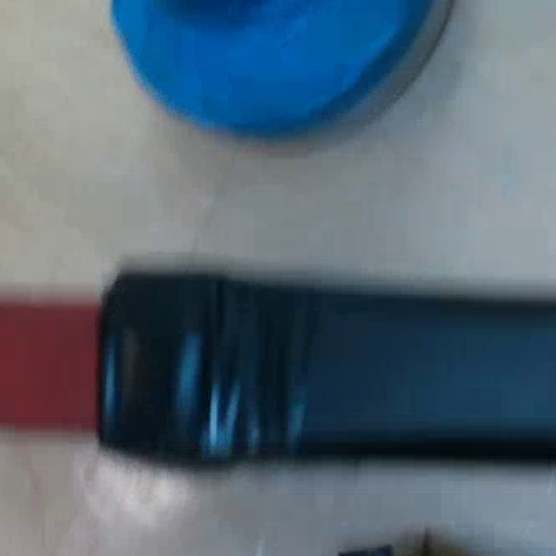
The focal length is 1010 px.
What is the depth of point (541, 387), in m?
0.104
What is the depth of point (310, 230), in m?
0.143
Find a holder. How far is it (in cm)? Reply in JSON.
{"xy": [441, 397], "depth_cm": 10.7}
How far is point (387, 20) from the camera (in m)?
0.132
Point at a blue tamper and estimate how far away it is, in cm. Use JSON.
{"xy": [273, 47], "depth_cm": 13.5}
